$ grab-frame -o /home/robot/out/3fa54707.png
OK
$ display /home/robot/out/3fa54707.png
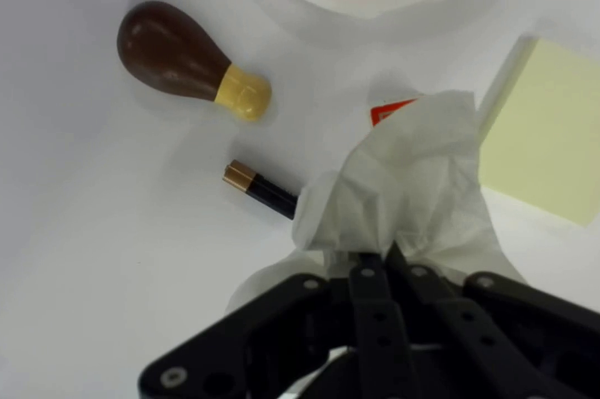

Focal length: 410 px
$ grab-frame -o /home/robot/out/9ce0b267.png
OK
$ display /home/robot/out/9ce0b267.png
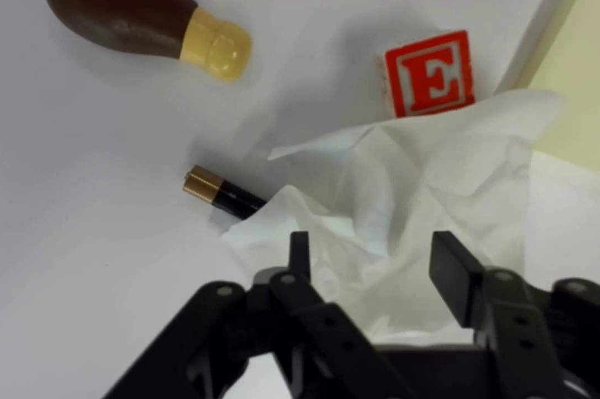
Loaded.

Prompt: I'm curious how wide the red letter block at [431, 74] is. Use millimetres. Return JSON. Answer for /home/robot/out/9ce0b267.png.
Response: {"value_mm": 30}

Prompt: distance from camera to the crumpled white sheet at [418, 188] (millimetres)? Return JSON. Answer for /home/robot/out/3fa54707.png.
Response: {"value_mm": 149}

